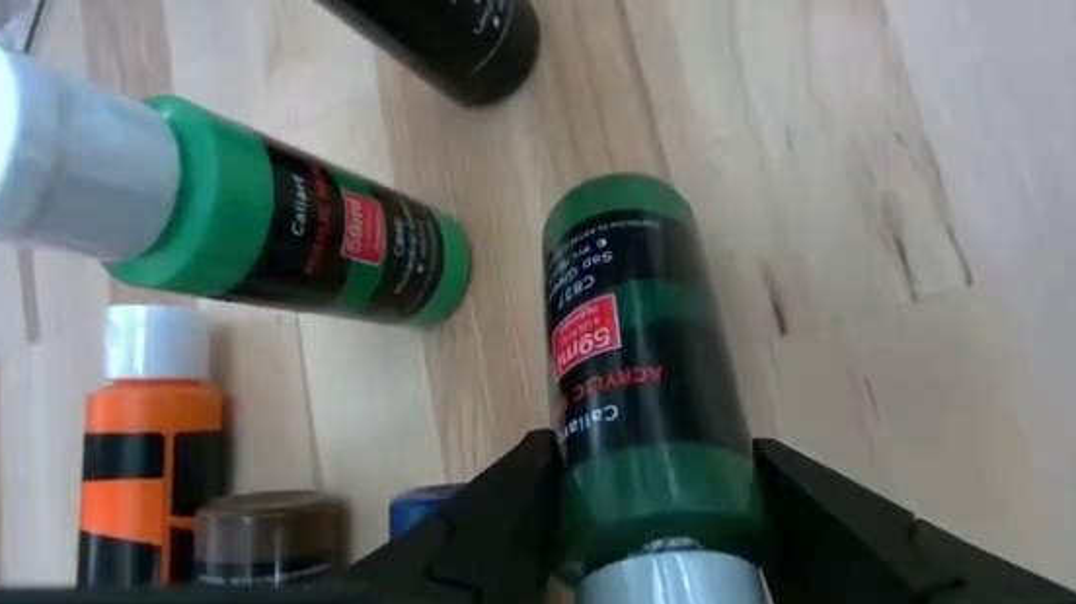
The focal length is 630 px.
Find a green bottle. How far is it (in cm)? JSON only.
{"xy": [149, 186], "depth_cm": 9.5}
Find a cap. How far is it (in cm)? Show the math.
Position in the image: (75, 147)
Endpoints: (54, 246), (81, 82)
Apparent size = √((81 − 54)² + (246 − 82)²) = 166 px
Actual size ≈ 2.4 cm
Depth = focal length × actual size ÷ apparent size = 630 × 2.4 ÷ 166 = 9.1 cm
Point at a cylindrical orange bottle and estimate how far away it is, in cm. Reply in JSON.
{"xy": [156, 460], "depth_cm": 17.7}
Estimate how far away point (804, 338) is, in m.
0.137
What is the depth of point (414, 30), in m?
0.137
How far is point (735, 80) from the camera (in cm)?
14.6
